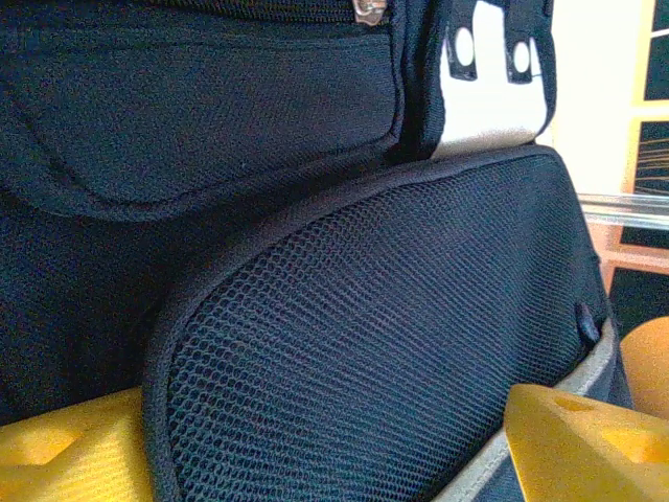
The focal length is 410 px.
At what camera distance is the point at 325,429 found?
0.100m

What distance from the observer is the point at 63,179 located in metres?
0.072

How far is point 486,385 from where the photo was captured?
14.8cm

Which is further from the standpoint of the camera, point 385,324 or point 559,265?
point 559,265

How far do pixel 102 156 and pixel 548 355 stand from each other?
0.586ft

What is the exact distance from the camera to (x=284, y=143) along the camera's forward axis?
10.3 cm

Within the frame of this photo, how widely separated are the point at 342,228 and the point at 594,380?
15.2 centimetres

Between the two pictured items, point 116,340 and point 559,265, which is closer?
point 116,340

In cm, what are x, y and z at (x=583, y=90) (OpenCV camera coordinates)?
(32.1, -20.8, 52.3)

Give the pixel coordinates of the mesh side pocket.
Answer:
[397,335]

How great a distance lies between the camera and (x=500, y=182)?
162 mm

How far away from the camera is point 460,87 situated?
0.161 m

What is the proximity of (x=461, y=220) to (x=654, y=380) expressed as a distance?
2.340 feet

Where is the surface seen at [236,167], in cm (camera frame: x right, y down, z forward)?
(-2.2, -2.0, 9.4)

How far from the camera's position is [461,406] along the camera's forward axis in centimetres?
13.8

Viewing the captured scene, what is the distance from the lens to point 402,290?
120 mm

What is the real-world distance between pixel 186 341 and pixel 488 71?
0.170 metres

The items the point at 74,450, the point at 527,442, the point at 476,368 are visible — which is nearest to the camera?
the point at 74,450
